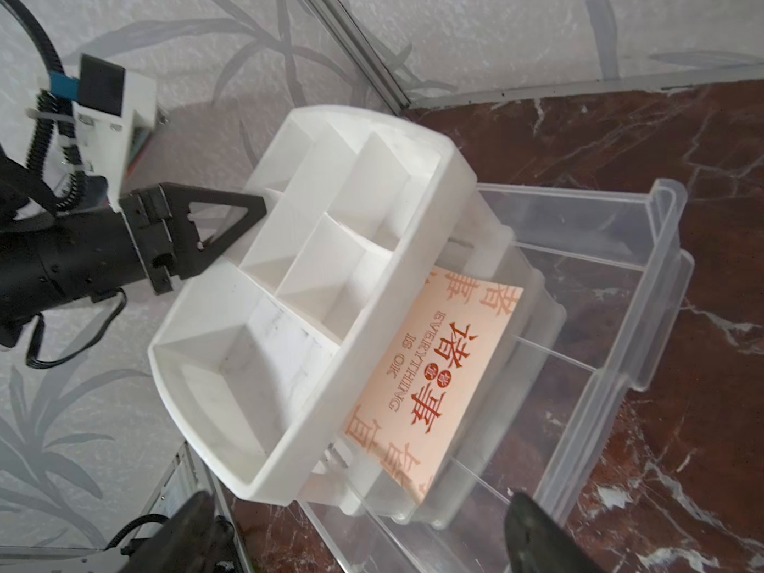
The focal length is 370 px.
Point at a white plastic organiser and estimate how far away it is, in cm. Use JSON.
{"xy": [274, 335], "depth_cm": 31.0}
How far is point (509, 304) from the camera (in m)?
0.249
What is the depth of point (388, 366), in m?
0.296
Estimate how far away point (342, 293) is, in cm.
27.2
